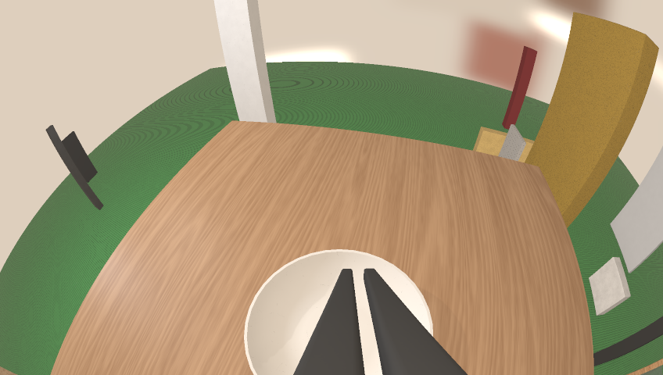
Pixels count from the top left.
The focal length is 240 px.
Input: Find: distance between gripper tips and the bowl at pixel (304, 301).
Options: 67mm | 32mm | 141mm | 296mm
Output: 141mm
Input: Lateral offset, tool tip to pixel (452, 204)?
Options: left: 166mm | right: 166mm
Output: right: 166mm
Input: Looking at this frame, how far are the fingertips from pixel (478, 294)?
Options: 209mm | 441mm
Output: 209mm
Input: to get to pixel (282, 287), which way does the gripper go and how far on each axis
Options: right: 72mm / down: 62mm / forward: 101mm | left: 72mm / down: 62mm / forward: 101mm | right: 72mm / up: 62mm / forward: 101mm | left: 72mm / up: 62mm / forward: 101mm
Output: left: 72mm / down: 62mm / forward: 101mm
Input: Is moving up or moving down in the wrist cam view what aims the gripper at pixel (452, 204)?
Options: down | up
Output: up
